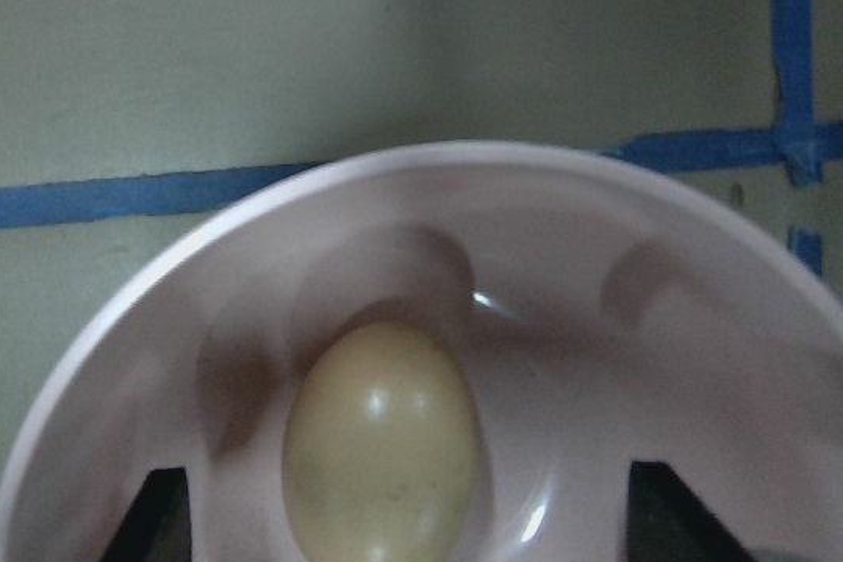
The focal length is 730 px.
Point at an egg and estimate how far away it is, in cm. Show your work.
Position in the image: (382, 440)
Edges: (282, 460), (479, 460)
Apparent size = 479 − 282 = 197 px
Physical size ≈ 4.2 cm
Depth = focal length × physical size ÷ apparent size = 730 × 4.2 ÷ 197 = 15.6 cm
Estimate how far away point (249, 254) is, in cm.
12.7
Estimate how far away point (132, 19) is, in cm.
16.9
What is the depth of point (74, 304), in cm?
17.7
